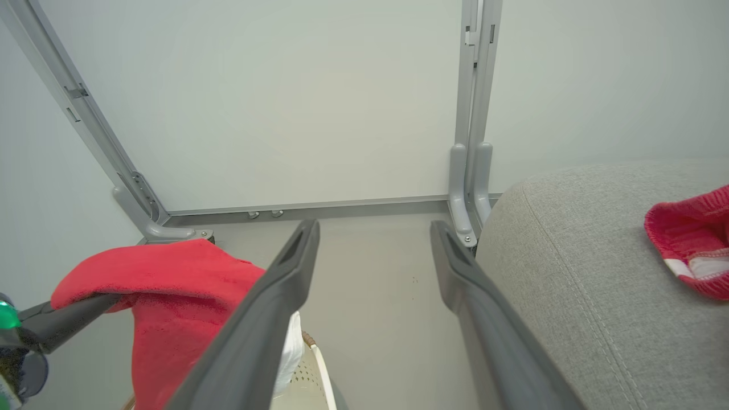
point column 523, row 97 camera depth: 640 mm.
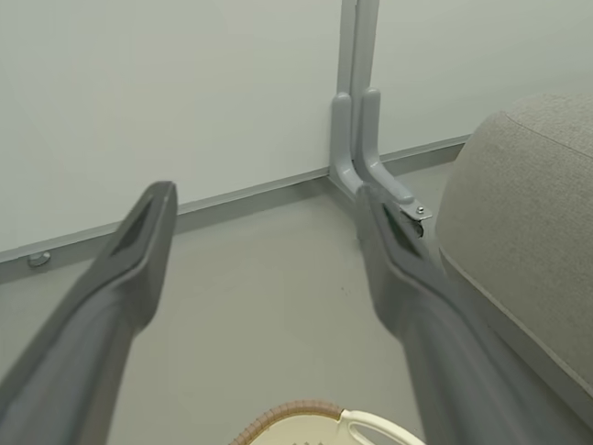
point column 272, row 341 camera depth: 680 mm.
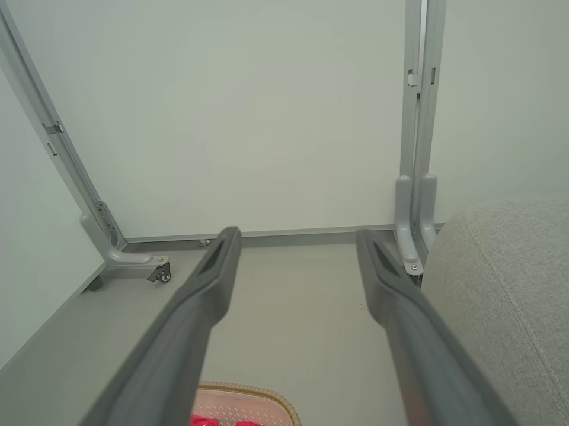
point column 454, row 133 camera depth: 704 mm.
